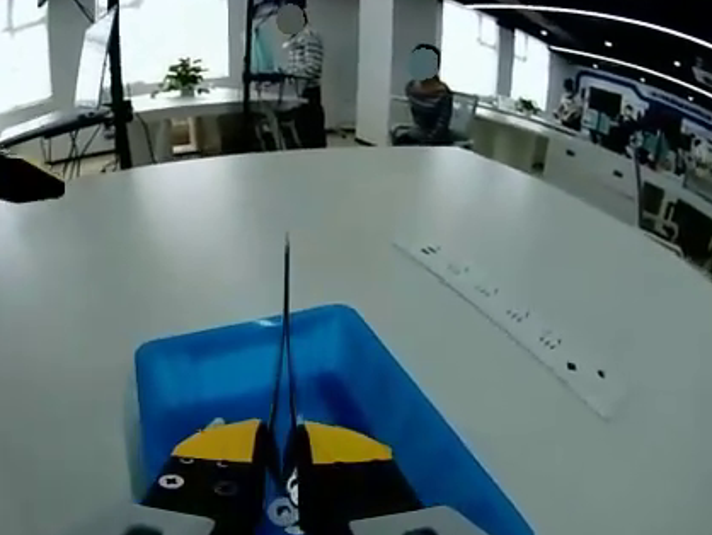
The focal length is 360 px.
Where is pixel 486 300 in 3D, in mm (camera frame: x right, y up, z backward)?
(123, -31, -322)

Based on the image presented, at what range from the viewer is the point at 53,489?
0.11 metres

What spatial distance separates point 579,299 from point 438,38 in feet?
15.13

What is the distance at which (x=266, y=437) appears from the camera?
0.10m

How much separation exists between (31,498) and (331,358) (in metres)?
0.20

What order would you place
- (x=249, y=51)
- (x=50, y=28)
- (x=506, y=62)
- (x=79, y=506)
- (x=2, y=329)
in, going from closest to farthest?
(x=79, y=506)
(x=2, y=329)
(x=249, y=51)
(x=50, y=28)
(x=506, y=62)

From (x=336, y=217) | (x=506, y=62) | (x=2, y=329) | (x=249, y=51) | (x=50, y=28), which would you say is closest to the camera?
(x=2, y=329)

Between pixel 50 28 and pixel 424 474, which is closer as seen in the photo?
pixel 424 474

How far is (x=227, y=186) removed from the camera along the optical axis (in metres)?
0.52

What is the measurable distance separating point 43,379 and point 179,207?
31.5 cm

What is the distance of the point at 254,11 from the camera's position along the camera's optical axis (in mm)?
1522

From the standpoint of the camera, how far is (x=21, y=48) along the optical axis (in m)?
2.09

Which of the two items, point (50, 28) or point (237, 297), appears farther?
point (50, 28)

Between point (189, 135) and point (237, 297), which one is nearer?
point (237, 297)

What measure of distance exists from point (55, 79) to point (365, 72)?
3675 millimetres

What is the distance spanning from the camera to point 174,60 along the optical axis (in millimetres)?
3140

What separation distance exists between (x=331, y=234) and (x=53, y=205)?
1.471 ft

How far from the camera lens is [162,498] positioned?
0.06 meters

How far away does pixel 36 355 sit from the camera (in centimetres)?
18.1

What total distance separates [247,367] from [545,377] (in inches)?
8.56

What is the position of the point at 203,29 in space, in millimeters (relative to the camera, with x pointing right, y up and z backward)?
(-1582, 2709, -3143)

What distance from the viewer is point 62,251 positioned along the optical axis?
1.001 feet

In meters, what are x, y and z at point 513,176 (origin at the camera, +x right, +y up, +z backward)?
(0.389, 0.213, -0.795)
